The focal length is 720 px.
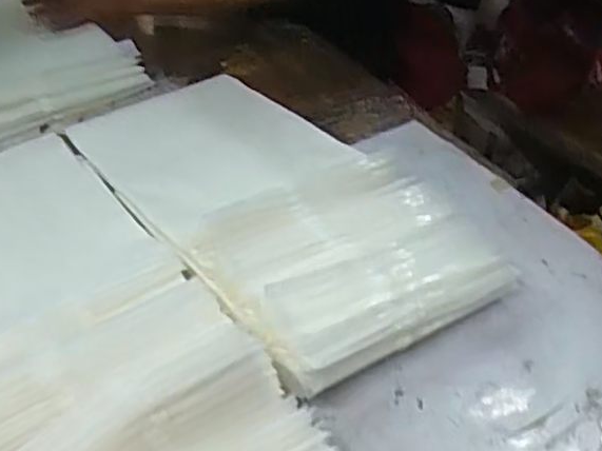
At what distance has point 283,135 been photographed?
0.943 metres

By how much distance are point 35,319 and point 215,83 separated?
556mm

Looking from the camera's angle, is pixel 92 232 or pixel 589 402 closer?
pixel 589 402

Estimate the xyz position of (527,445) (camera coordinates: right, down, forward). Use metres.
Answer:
(0.190, 0.185, 0.609)

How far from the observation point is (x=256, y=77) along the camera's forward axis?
3.789 ft

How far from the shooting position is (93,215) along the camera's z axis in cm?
83.9

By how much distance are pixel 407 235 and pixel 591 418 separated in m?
0.231

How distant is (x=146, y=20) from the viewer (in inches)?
55.26

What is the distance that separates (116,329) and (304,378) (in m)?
0.173

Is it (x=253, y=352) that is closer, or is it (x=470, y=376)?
(x=253, y=352)

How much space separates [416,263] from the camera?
68.5 cm

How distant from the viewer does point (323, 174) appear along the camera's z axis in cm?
80.2

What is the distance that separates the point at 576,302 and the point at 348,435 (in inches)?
11.26

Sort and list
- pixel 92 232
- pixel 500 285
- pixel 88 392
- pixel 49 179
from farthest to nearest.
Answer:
pixel 49 179 > pixel 92 232 > pixel 500 285 > pixel 88 392

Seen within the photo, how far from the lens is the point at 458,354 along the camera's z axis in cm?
67.7

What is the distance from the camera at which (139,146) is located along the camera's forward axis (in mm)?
973

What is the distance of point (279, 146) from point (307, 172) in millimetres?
108

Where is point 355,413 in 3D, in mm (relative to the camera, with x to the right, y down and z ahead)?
(47, 163, 625)

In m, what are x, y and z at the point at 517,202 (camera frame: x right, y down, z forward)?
(0.252, -0.027, 0.845)

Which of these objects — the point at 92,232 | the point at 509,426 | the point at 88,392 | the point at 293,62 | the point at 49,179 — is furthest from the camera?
the point at 293,62

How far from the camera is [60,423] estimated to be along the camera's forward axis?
548mm

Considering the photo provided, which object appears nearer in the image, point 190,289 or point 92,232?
point 190,289

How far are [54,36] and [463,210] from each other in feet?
2.673
